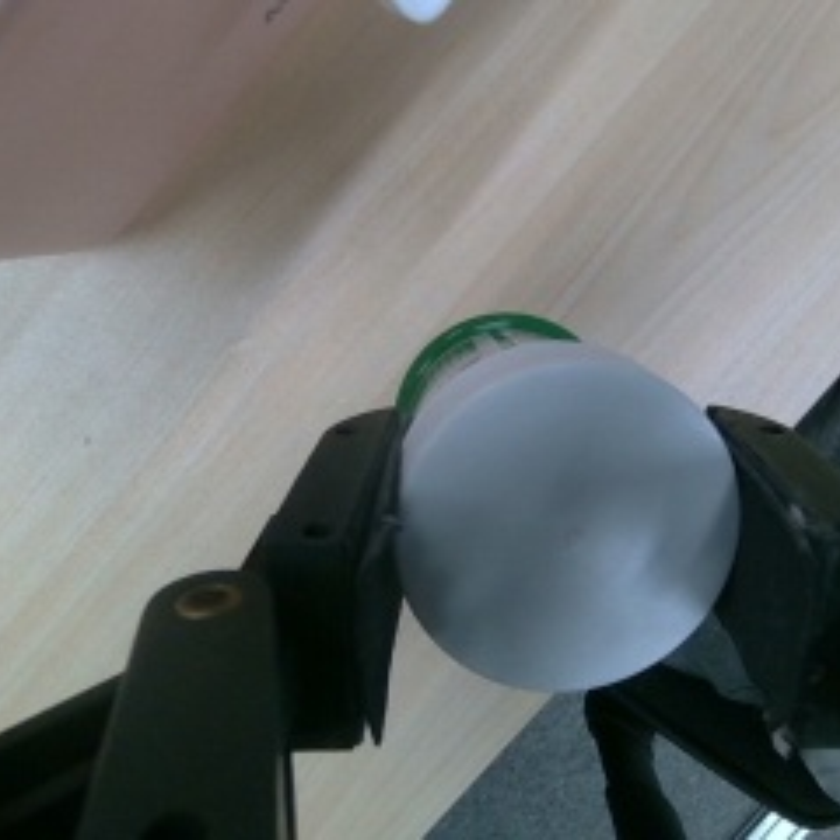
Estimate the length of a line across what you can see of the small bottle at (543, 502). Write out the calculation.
True size ≈ 4.0 cm
Edge pixels: (401, 499), (737, 507)
Size in pixels = √((737 − 401)² + (507 − 499)²) = 336 px
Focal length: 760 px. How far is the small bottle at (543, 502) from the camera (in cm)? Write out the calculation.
Depth = focal length × true size ÷ size in pixels = 760 × 4.0 ÷ 336 = 9.0 cm
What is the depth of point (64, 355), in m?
0.20
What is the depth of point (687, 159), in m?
0.22
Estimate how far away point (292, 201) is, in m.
0.20
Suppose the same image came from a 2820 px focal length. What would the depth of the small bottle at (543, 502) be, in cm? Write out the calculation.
Depth = focal length × true size ÷ size in pixels = 2820 × 4.0 ÷ 336 = 33.6 cm
